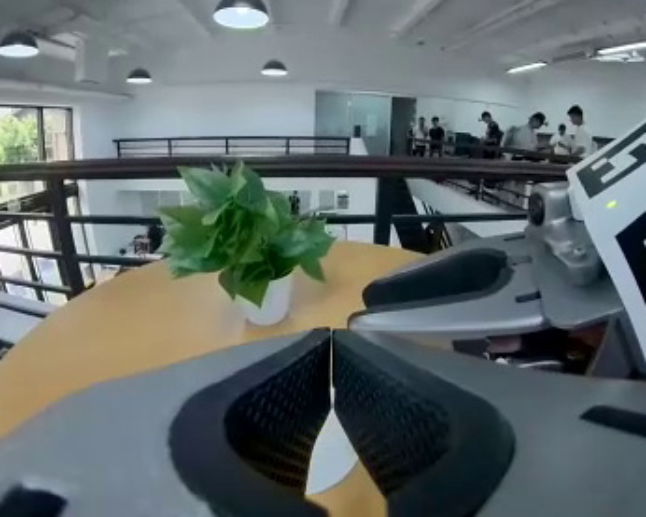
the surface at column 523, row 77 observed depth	547 centimeters.
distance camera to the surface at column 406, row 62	516 centimeters.
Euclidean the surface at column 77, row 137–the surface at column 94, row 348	638 centimeters.
